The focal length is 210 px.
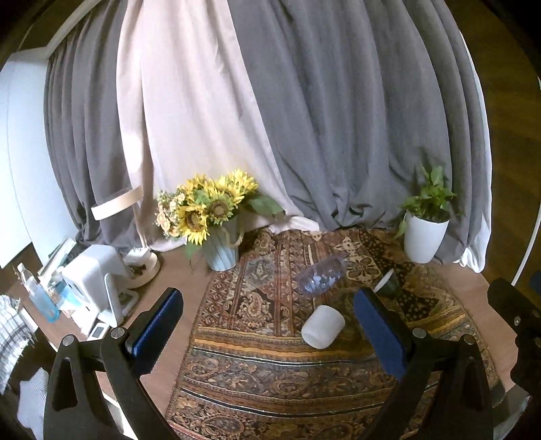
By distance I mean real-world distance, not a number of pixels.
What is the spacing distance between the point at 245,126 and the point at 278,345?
0.548 meters

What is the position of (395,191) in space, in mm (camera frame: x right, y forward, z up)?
(427, 595, 128)

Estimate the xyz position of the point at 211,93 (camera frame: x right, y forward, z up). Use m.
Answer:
(-0.158, 0.474, 0.378)

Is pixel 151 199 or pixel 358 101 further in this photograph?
pixel 151 199

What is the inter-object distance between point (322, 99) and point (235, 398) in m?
0.676

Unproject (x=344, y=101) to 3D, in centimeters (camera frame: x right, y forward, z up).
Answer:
(20.9, 46.1, 34.8)

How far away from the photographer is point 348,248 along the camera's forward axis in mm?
627

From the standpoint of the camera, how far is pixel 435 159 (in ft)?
1.358

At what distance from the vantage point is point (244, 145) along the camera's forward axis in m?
0.542

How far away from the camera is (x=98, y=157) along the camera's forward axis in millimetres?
564

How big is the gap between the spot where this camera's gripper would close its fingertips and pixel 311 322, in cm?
26.5

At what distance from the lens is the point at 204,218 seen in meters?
0.431

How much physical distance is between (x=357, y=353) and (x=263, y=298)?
0.259m

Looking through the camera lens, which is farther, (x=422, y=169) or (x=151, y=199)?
(x=151, y=199)

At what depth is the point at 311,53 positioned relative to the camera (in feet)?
1.221

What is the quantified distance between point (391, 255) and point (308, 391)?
467 mm

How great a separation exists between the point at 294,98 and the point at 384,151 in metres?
0.270

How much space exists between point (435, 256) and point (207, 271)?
72.8 centimetres

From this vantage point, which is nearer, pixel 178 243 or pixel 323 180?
pixel 323 180

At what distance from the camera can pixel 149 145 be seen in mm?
569

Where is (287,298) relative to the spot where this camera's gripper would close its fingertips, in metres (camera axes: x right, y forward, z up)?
(0.047, 0.350, -0.132)

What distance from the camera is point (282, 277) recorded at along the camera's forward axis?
1.808 ft

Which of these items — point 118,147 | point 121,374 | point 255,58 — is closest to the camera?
point 121,374

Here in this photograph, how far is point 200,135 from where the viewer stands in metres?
0.549

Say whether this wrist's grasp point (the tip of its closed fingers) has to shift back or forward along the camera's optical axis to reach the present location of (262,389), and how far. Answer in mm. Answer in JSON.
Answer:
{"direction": "forward", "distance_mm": 151}

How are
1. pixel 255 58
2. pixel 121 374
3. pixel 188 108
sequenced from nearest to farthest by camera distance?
pixel 121 374
pixel 255 58
pixel 188 108

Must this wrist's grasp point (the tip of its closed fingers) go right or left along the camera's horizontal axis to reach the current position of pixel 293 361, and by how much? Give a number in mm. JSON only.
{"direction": "right", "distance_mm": 47}
